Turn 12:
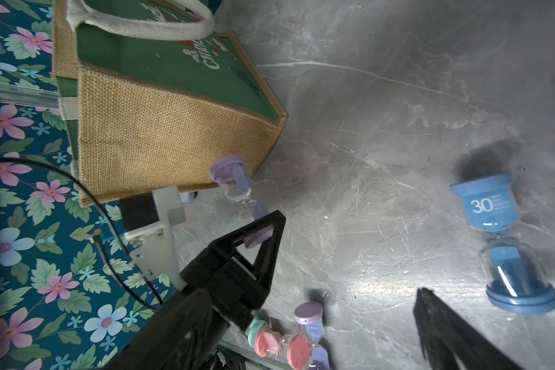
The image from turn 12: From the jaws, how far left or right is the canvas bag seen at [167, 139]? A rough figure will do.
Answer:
179 millimeters to the left
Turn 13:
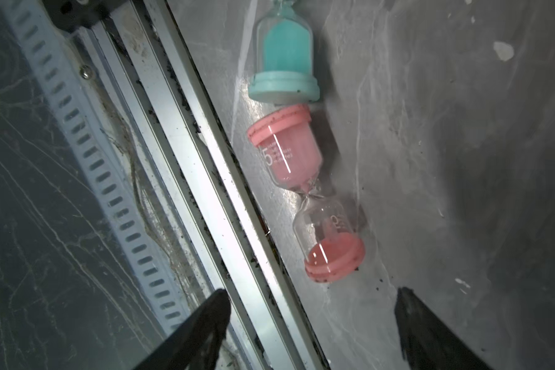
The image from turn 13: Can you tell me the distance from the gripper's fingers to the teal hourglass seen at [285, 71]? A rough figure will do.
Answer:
About 108 millimeters
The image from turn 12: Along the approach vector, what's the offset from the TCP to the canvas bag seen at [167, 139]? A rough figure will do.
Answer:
About 196 millimeters
